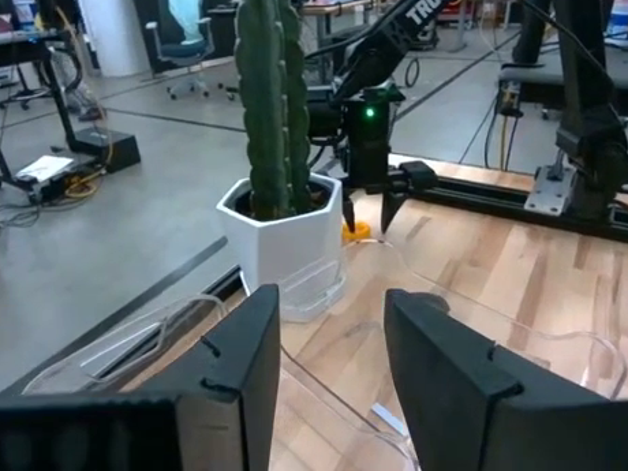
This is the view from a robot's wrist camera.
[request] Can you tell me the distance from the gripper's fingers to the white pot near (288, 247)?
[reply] about 0.356 meters
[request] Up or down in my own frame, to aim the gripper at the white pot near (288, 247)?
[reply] down
